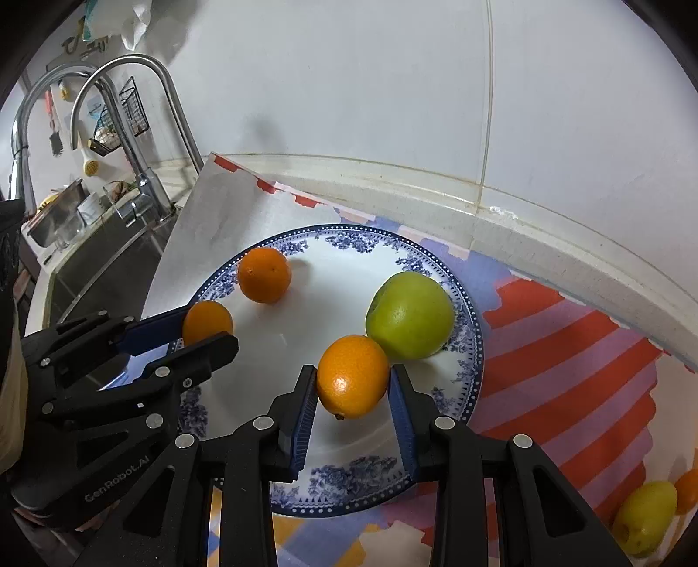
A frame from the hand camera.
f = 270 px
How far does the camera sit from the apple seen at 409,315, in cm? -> 12.9 centimetres.
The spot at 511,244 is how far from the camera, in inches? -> 6.8 inches.
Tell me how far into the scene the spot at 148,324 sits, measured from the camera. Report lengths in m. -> 0.118 metres.
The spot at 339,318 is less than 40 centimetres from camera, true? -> Yes.
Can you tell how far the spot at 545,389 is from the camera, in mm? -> 130 millimetres.
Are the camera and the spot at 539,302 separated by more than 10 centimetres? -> Yes.
